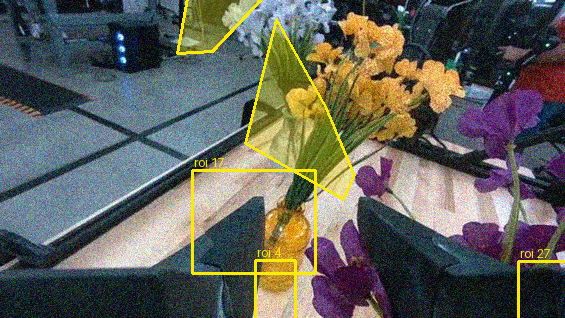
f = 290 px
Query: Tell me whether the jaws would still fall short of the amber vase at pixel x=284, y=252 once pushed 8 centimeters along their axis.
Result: Yes
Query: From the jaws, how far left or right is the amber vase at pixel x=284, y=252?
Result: About 1 centimeter left.
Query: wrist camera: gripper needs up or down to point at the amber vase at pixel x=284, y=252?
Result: The answer is down.
